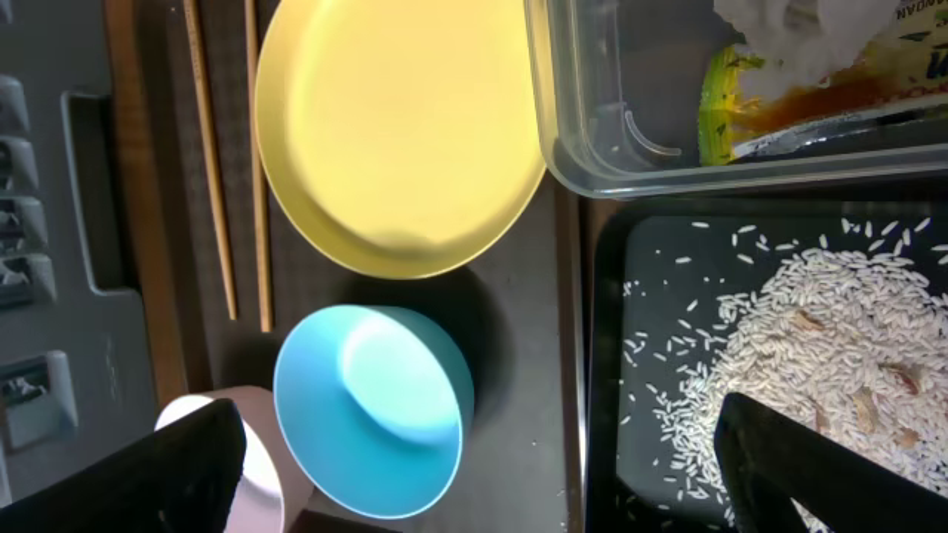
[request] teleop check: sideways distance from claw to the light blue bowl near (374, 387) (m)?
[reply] 0.062 metres left
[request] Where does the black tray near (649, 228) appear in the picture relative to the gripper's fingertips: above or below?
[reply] Above
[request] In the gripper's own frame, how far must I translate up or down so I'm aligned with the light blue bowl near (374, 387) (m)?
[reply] 0.128 metres down
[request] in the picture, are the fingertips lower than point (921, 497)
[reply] Nope
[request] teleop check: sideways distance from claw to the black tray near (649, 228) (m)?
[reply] 0.086 metres right
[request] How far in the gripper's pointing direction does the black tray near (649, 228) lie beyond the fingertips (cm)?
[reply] 14.8 centimetres
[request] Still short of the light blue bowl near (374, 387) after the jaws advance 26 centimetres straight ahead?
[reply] Nope
